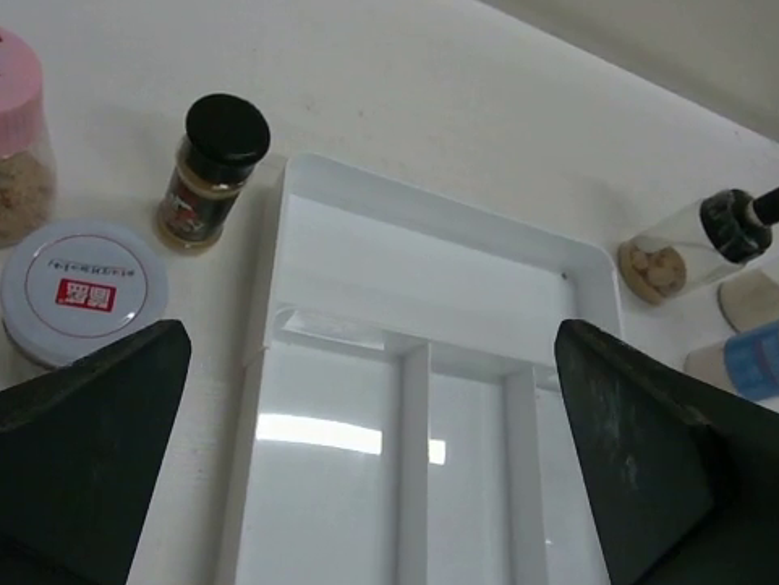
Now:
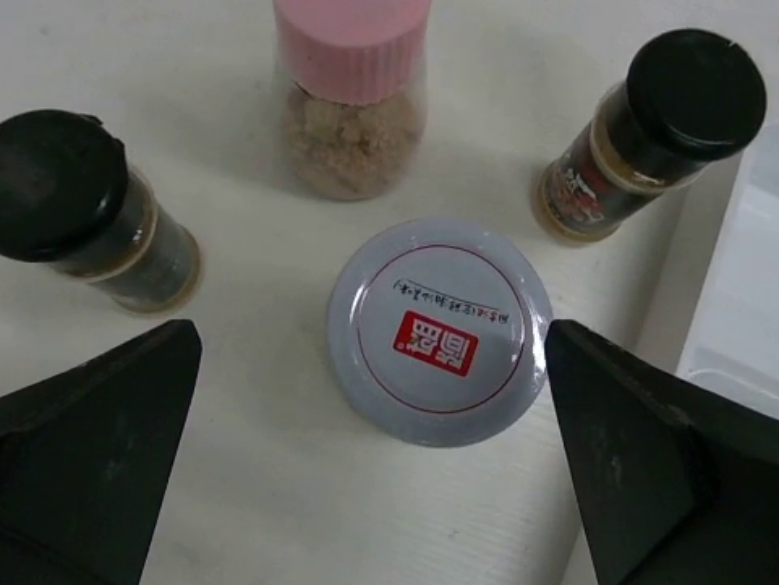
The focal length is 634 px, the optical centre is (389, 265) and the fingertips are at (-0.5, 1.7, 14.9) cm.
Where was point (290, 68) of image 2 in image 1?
out of view
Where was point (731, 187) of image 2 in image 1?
[283, 195]
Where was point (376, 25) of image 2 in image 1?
[2, 99]
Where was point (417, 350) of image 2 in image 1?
[73, 302]
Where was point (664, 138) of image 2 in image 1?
[218, 158]
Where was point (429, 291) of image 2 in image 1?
[75, 264]
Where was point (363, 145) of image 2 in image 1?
[4, 201]
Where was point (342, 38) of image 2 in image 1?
out of view
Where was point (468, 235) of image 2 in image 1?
[98, 228]
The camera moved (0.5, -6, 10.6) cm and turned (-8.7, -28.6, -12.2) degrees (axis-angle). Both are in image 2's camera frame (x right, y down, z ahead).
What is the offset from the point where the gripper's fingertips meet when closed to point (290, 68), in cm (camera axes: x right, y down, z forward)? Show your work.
Match in image 1: out of view, so can't triangulate
Depth ~ 19.4 cm
Right of the camera = (x - centre x) * depth / focal length = (290 - 389) * 19.4 / 634 = -3.0 cm
Down from the camera = (y - centre y) * depth / focal length = (68 - 265) * 19.4 / 634 = -6.0 cm
Offset = (right, down, depth) - fingertips = (-3.0, -6.0, 19.4) - (-0.5, 1.7, 14.9) = (-2.5, -7.7, 4.5) cm
Between the fingers? no
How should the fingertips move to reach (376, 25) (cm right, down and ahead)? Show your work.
Match in image 1: (2, 99)
Lens distortion: small
With the camera's turn undone = (2, 99) rotated by (8.7, 28.6, 12.2) degrees = (394, -19)
Disparity in y = -19 - 25 = -44 px
Pixels from centre = -19 - 265 = -284 px
Depth = (focal length * move down - pixels from centre * move ahead) / disparity = (634 * (-6) - (-284) * 10.6) / (-44) = (-3804 - (-3010.4)) / (-44) = -793.6 / (-44) = 18.0 cm
Right of the camera = (x - centre x) * depth / focal length = (376 - 389) * 18.0 / 634 = -0.4 cm
Down from the camera = (y - centre y) * depth / focal length = (25 - 265) * 18.0 / 634 = -6.8 cm
Offset = (right, down, depth) - fingertips = (-0.4, -6.8, 18.0) - (-0.5, 1.7, 14.9) = (0.1, -8.5, 3.1) cm
Between the fingers? no
